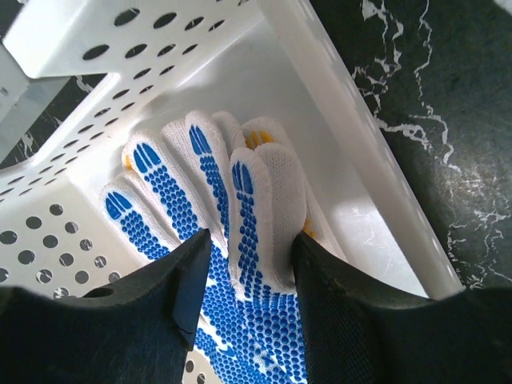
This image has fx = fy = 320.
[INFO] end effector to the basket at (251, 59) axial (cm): 4.8
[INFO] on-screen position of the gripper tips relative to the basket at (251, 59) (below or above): below
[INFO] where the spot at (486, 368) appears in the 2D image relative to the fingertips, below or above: below
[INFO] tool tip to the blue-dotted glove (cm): 3.9
